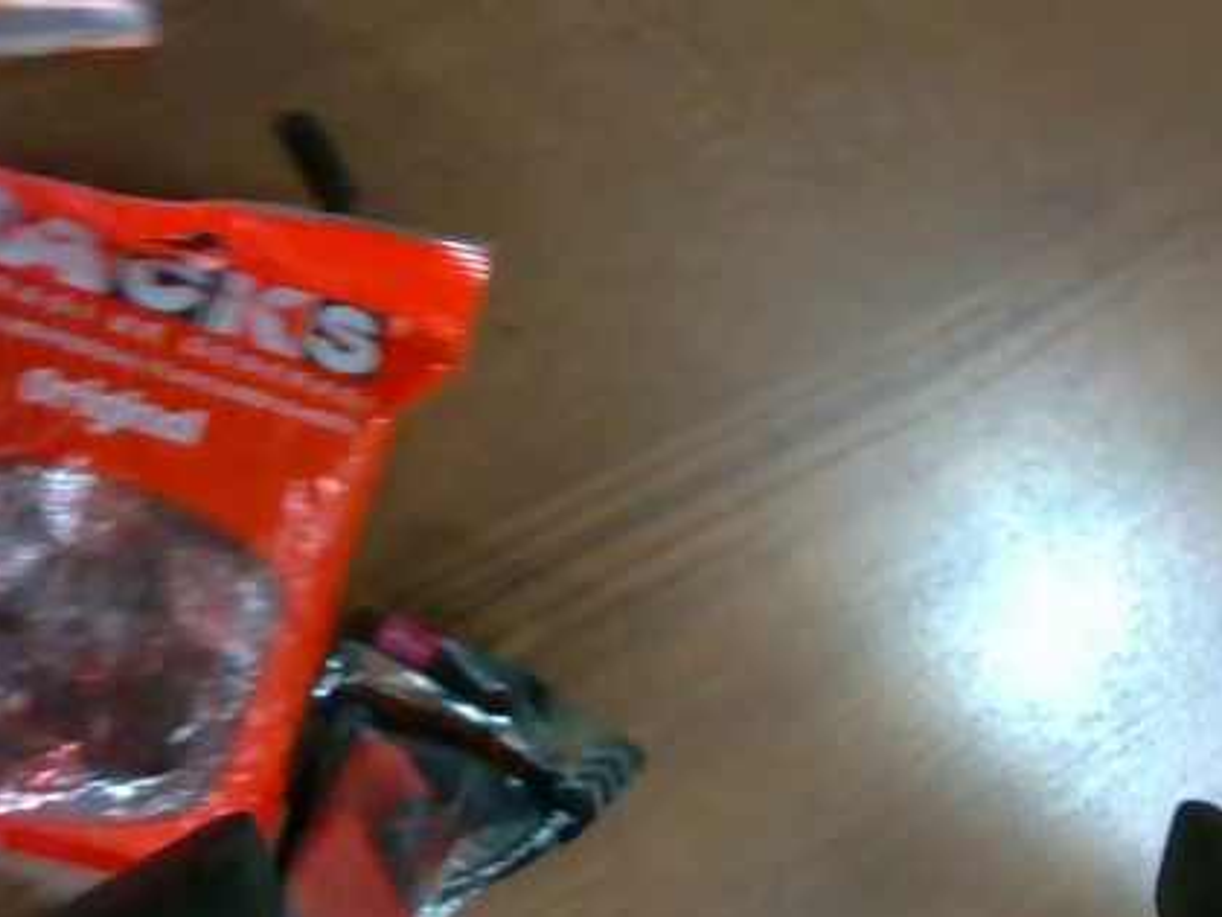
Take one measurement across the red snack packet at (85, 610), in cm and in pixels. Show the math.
Actual span ~ 13.9 cm
Edge pixels: (37, 852), (168, 204)
Span in the image = sqrt((168 - 37)**2 + (852 - 204)**2) = 661 px
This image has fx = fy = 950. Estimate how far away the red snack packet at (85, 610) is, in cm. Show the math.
Distance = focal length * actual span / span in the image = 950 * 13.9 / 661 = 20.0 cm
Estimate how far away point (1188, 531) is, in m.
0.319
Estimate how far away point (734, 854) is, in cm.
28.5
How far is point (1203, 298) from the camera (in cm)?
30.3
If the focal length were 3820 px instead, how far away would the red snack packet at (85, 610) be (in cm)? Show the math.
Distance = focal length * actual span / span in the image = 3820 * 13.9 / 661 = 80.3 cm
